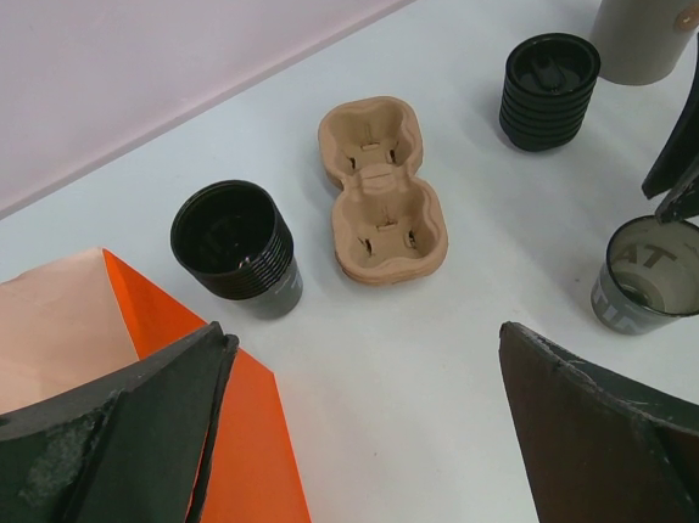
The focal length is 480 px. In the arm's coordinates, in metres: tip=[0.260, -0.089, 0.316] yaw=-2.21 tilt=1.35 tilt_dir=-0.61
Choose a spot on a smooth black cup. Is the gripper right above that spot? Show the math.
Smooth black cup: at (231, 238)
Going straight down, the gripper lands at: (411, 453)
Gap right in the image ~ -0.149 m
Gap up in the image ~ 0.179 m
Image right, in the arm's axes = (cos(yaw), sin(yaw)) = (cos(-2.21), sin(-2.21)) = (-0.597, -0.803)
Image up, in the arm's axes = (-sin(yaw), cos(yaw)) = (0.803, -0.597)
Move = gap right * image right + gap up * image up = -0.149 * (-0.597, -0.803) + 0.179 * (0.803, -0.597) = (0.233, 0.013) m
Goal = tip + move = (0.260, -0.089) + (0.233, 0.013) = (0.493, -0.076) m
Length of the move = sqrt(0.233**2 + 0.013**2) = 0.233 m
Lined up (within 0.02 m)? 0.233 >= 0.02, so no
